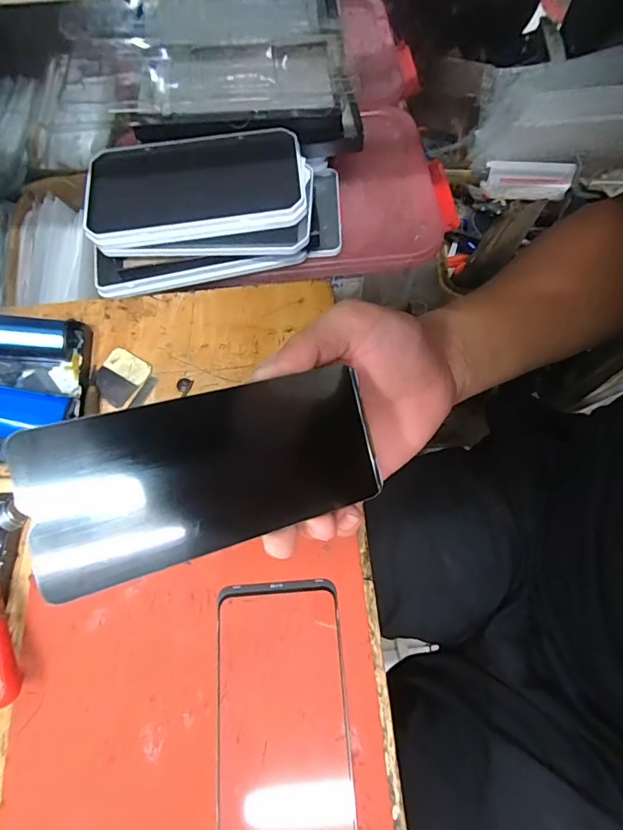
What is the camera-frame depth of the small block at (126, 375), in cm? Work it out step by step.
Opposite edges: (135, 355), (100, 402)
True size parallel to the image plane ≈ 4.3 cm
Apparent size = sqrt((135 - 100)^2 + (402 - 355)^2) = 59 px
Focal length ≈ 450 px
Distance from the camera = focal length * true size / apparent size = 450 * 4.3 / 59 = 32.8 cm
